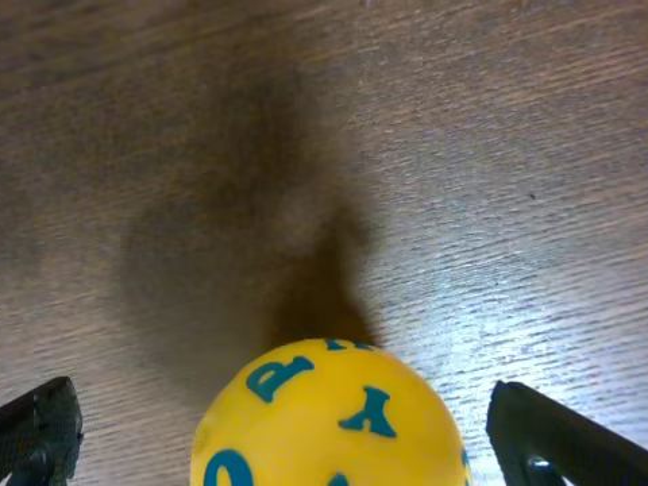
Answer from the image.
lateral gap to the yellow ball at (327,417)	Right 0.8 cm.
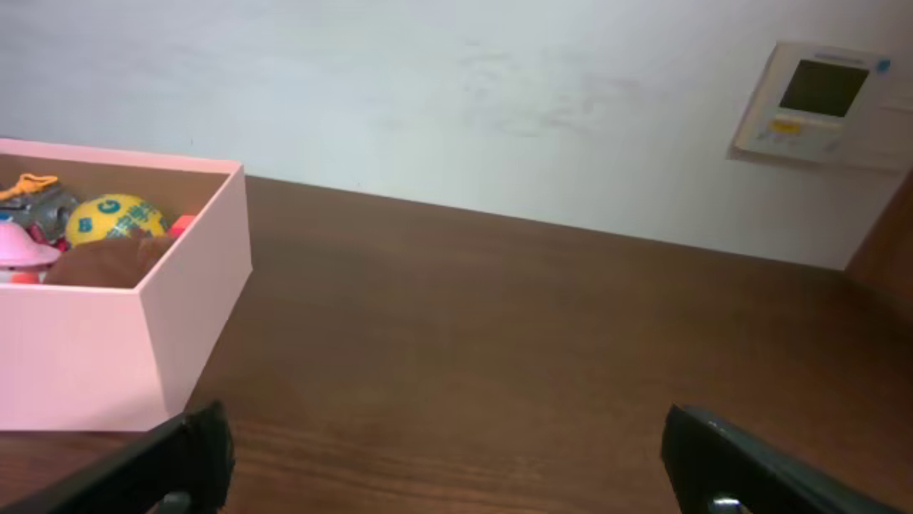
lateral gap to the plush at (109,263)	Left 21.5 cm.
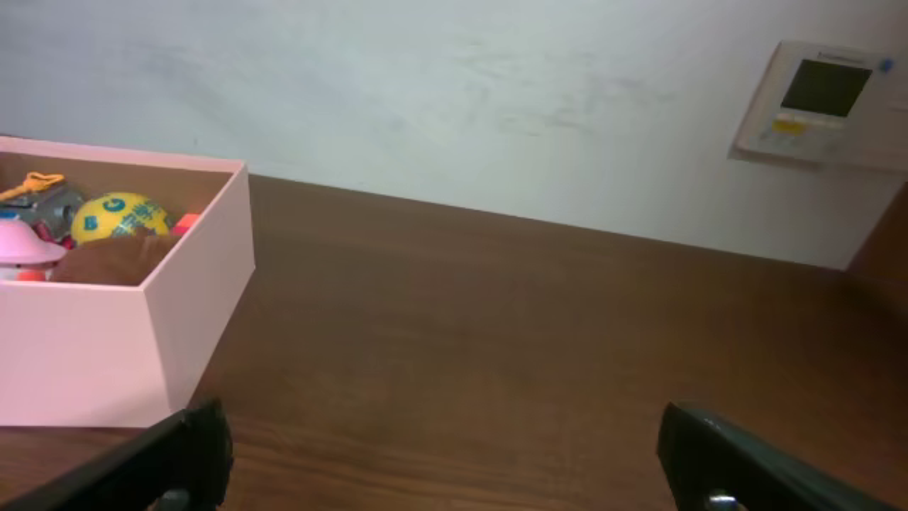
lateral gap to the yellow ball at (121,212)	Left 24.8 cm.
